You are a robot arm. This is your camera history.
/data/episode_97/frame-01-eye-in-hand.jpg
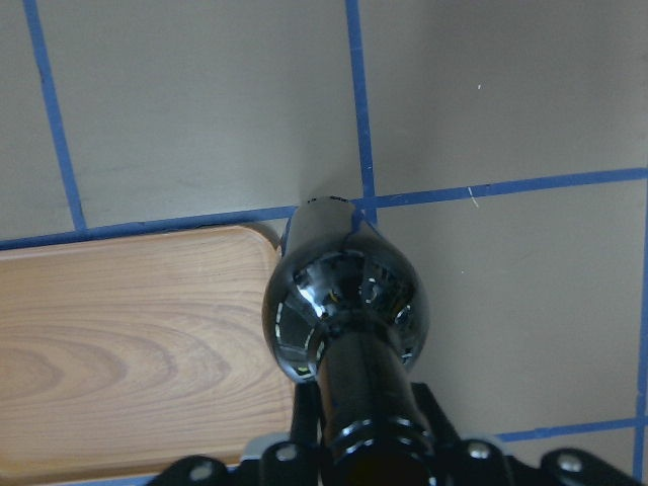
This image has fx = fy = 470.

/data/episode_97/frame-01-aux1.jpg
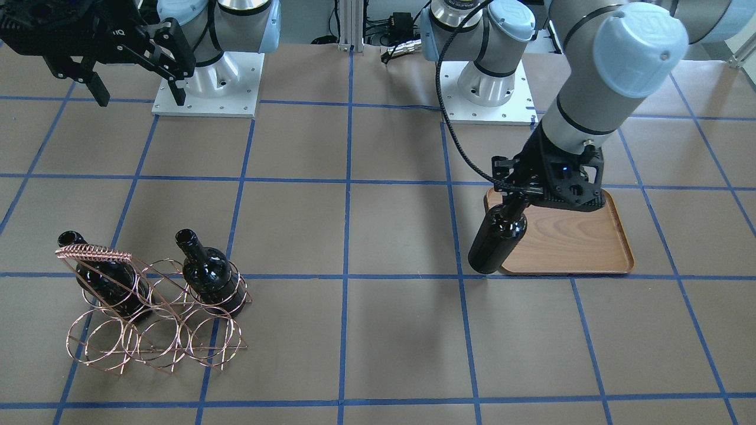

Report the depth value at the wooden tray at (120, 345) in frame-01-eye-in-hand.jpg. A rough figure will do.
Roughly 413 millimetres.
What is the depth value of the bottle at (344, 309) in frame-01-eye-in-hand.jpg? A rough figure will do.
Roughly 181 millimetres.
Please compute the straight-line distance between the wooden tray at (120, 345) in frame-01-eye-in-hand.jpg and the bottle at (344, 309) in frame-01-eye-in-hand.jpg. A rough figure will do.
Roughly 307 millimetres.
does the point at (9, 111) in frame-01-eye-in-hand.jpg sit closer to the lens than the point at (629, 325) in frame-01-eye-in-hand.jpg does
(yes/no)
Yes.
